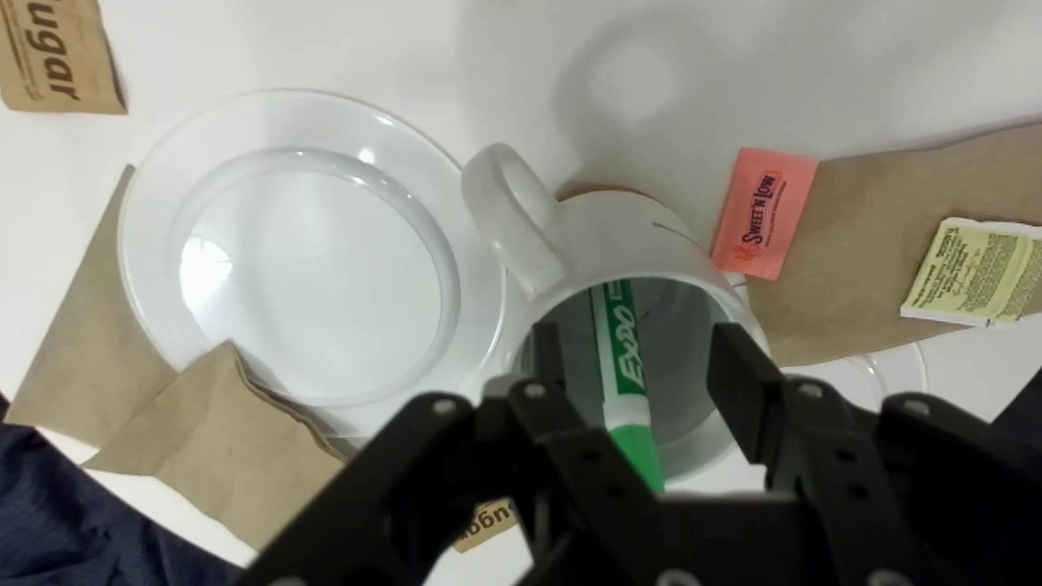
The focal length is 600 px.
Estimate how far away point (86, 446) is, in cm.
33.0
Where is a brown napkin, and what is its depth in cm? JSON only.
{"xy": [884, 196], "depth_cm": 28.5}
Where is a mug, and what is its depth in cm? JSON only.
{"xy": [584, 241], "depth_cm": 20.3}
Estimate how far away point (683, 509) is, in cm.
9.0
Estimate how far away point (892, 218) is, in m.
0.291
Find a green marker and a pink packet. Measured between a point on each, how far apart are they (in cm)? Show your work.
Green marker: pixel (628, 412), depth: about 21.4 cm
Pink packet: pixel (772, 177), depth: about 27.9 cm
Difference in the image plane: about 12.5 cm
Depth difference = 27.9 - 21.4 = 6.5 cm
Straight-line distance = sqrt(difference in the image plane^2 + depth difference^2) = sqrt(12.5^2 + 6.5^2) = 14.1 cm
